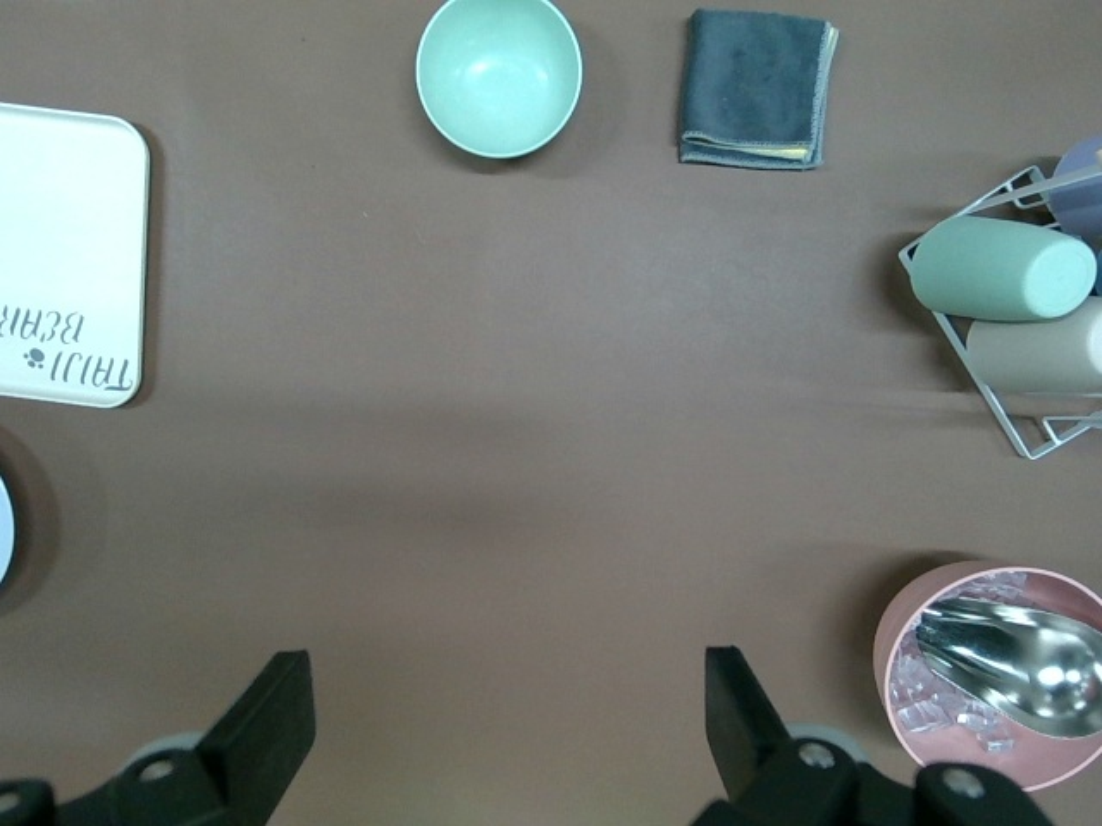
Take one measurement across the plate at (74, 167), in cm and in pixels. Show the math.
Actual size ≈ 26.6 cm
Edge pixels: (74, 112), (74, 403)
Size in the image = 403 - 112 = 291 px
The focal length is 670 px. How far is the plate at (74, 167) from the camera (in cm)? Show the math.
Distance from the camera = focal length × actual size / size in the image = 670 × 26.6 / 291 = 61.2 cm
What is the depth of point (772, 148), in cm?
56.8
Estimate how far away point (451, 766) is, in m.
0.66
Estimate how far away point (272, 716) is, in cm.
12.7
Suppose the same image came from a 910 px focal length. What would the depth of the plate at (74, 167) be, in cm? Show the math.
Distance from the camera = focal length × actual size / size in the image = 910 × 26.6 / 291 = 83.2 cm
